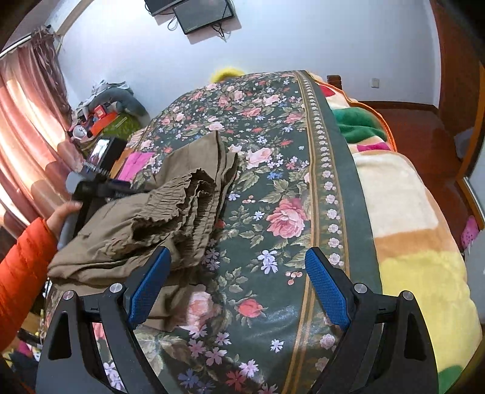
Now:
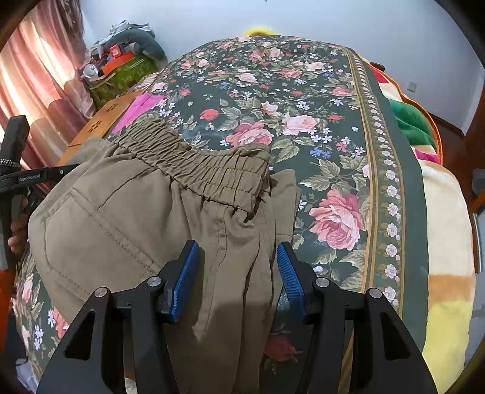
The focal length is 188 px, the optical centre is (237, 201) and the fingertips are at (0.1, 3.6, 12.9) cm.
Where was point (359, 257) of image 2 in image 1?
[305, 239]
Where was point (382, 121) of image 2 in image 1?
[325, 133]
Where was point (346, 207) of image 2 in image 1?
[292, 208]
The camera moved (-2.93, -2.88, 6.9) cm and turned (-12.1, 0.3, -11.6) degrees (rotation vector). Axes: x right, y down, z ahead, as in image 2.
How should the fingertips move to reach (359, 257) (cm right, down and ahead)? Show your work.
Same point in image 1: (305, 239)
Lens distortion: too large to triangulate
Depth by eye ≈ 11.4 cm
Right of the camera ≈ 9.1 cm
Down from the camera ≈ 4.2 cm
Offset = (right, down, depth) − fingertips = (9.1, 4.2, 11.4) − (0.1, 3.6, 12.9) = (9.0, 0.6, -1.5) cm
Between the fingers? no
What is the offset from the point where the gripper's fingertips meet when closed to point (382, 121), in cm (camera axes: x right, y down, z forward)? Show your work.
Same point in image 1: (325, 133)
Lens distortion: too large to triangulate
Depth by eye ≈ 19.0 cm
Right of the camera ≈ 20.7 cm
Down from the camera ≈ -11.4 cm
Offset = (right, down, depth) − fingertips = (20.7, -11.4, 19.0) − (0.1, 3.6, 12.9) = (20.6, -15.0, 6.1) cm
Between the fingers? no
